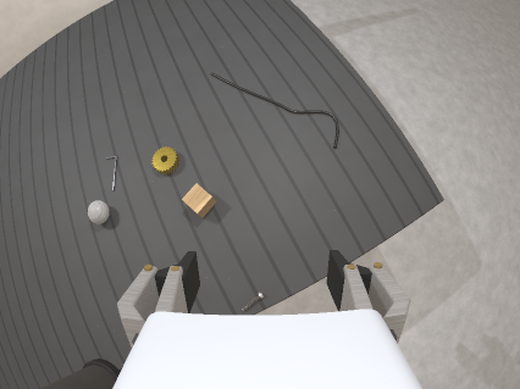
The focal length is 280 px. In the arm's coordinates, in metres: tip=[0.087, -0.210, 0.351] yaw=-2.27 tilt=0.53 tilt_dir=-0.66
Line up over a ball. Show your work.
Ball: pixel (98, 211)
Going straight down, the gripper lands at: (267, 269)
Gap right in the image ≈ -0.277 m
Gap up in the image ≈ 0.084 m
Image right, in the arm's axes = (cos(yaw), sin(yaw)) = (cos(-2.27), sin(-2.27)) = (-0.644, -0.765)
Image up, in the arm's axes = (-sin(yaw), cos(yaw)) = (0.765, -0.644)
Move = gap right × image right + gap up × image up = -0.277 × (-0.644, -0.765) + 0.084 × (0.765, -0.644) = (0.243, 0.158) m
Target = tip + move = (0.087, -0.210) + (0.243, 0.158) = (0.330, -0.052) m
Distance to move = √(0.243² + 0.158²) = 0.290 m
Lined up to begin with (within 0.02 m)? 0.290 ≥ 0.02, so no
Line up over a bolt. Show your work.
Bolt: pixel (253, 301)
Going straight down, the gripper lands at: (267, 269)
Gap right in the image ≈ -0.022 m
Gap up in the image ≈ -0.048 m
Image right, in the arm's axes = (cos(yaw), sin(yaw)) = (cos(-2.27), sin(-2.27)) = (-0.644, -0.765)
Image up, in the arm's axes = (-sin(yaw), cos(yaw)) = (0.765, -0.644)
Move = gap right × image right + gap up × image up = -0.022 × (-0.644, -0.765) + (-0.048) × (0.765, -0.644) = (-0.023, 0.048) m
Target = tip + move = (0.087, -0.210) + (-0.023, 0.048) = (0.064, -0.162) m
Distance to move = √((-0.023)² + 0.048²) = 0.053 m
Lined up to begin with (within 0.02 m)? 0.053 ≥ 0.02, so no
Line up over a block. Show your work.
Block: pixel (199, 200)
Going straight down, the gripper lands at: (267, 269)
Gap right in the image ≈ -0.098 m
Gap up in the image ≈ 0.101 m
Image right, in the arm's axes = (cos(yaw), sin(yaw)) = (cos(-2.27), sin(-2.27)) = (-0.644, -0.765)
Image up, in the arm's axes = (-sin(yaw), cos(yaw)) = (0.765, -0.644)
Move = gap right × image right + gap up × image up = -0.098 × (-0.644, -0.765) + 0.101 × (0.765, -0.644) = (0.140, 0.010) m
Target = tip + move = (0.087, -0.210) + (0.140, 0.010) = (0.227, -0.200) m
Distance to move = √(0.140² + 0.010²) = 0.140 m
Lined up to begin with (within 0.02 m)? 0.140 ≥ 0.02, so no
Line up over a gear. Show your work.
Gear: pixel (165, 156)
Going straight down, the gripper lands at: (267, 269)
Gap right in the image ≈ -0.171 m
Gap up in the image ≈ 0.185 m
Image right, in the arm's axes = (cos(yaw), sin(yaw)) = (cos(-2.27), sin(-2.27)) = (-0.644, -0.765)
Image up, in the arm's axes = (-sin(yaw), cos(yaw)) = (0.765, -0.644)
Move = gap right × image right + gap up × image up = -0.171 × (-0.644, -0.765) + 0.185 × (0.765, -0.644) = (0.252, 0.012) m
Target = tip + move = (0.087, -0.210) + (0.252, 0.012) = (0.339, -0.198) m
Distance to move = √(0.252² + 0.012²) = 0.252 m
Lined up to begin with (within 0.02 m)? 0.252 ≥ 0.02, so no
